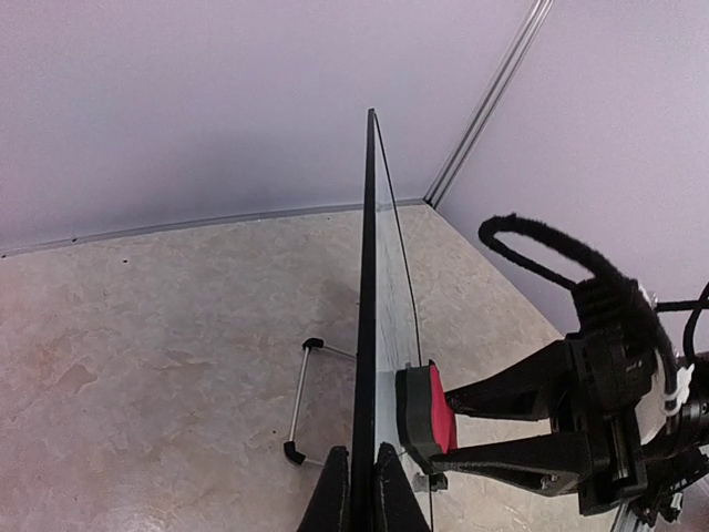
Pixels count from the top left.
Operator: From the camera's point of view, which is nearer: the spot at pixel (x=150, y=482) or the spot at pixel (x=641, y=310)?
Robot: the spot at pixel (x=641, y=310)
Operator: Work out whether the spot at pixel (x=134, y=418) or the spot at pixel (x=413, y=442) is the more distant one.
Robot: the spot at pixel (x=134, y=418)
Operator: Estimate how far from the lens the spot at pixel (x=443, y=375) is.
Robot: approx. 507 mm
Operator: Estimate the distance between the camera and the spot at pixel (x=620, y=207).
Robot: approx. 649 mm
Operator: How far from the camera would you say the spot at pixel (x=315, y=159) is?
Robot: approx. 638 mm
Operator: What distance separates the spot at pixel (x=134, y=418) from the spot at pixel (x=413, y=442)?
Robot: approx. 275 mm
